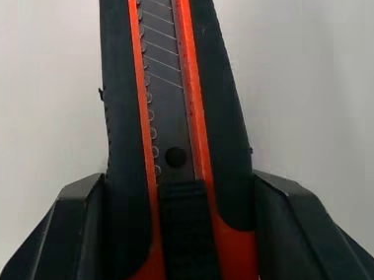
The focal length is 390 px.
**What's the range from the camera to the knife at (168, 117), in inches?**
4 inches

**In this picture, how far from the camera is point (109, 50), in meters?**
0.10 meters

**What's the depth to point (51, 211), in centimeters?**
7 centimeters

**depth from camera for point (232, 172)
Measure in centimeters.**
9 centimeters

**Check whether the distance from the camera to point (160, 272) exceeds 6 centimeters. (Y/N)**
Y

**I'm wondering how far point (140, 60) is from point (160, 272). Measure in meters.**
0.05 meters

